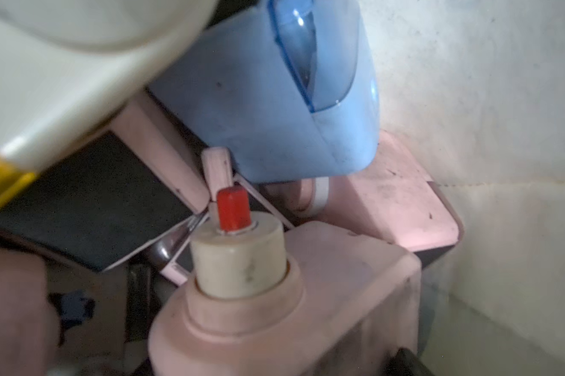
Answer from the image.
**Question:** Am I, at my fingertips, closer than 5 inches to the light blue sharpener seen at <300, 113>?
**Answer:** yes

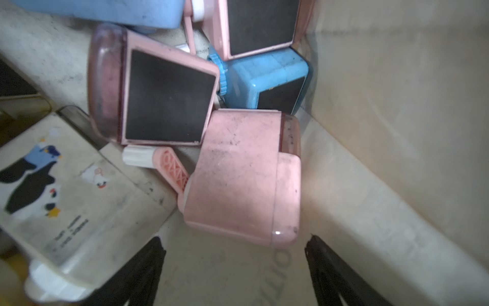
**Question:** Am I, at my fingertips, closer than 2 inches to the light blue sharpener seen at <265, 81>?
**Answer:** no

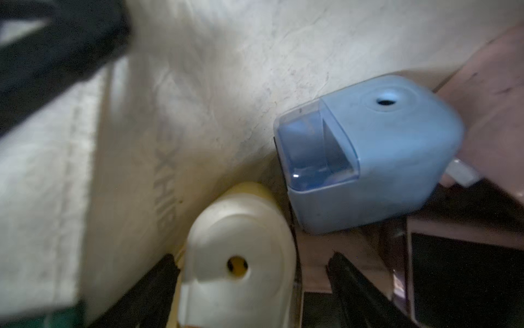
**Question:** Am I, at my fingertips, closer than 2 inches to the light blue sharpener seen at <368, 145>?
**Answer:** no

